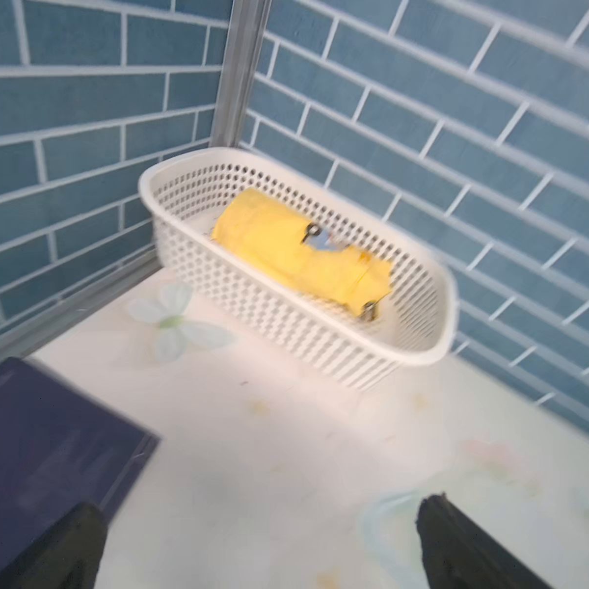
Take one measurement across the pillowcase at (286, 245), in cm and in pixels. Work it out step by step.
True span ≈ 23.7 cm
Edges: (224, 211), (382, 299)
Span in pixels = √((382 - 224)² + (299 - 211)²) = 181 px
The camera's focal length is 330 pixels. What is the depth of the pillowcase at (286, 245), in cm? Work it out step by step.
Depth = focal length × true span / span in pixels = 330 × 23.7 / 181 = 43.2 cm
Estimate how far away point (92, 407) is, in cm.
26.1
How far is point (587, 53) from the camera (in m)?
0.31
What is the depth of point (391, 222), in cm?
46.1
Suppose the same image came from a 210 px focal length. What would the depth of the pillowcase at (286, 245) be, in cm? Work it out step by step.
Depth = focal length × true span / span in pixels = 210 × 23.7 / 181 = 27.5 cm
